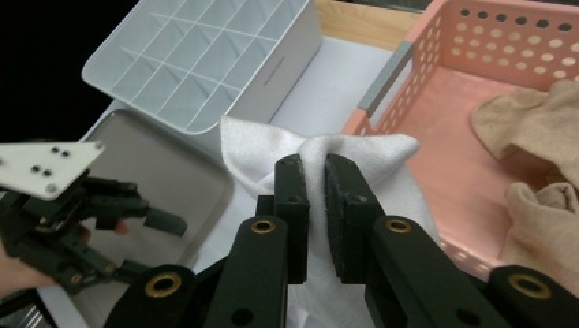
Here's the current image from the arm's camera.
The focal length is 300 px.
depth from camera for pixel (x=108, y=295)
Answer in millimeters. 351 millimeters
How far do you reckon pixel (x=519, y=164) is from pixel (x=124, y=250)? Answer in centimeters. 44.2 centimeters
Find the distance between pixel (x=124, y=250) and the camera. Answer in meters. 0.372 meters
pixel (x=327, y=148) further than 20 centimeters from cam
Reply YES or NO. NO
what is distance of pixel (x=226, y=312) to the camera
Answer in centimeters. 4.8 centimeters
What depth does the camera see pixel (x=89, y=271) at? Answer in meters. 0.233 meters
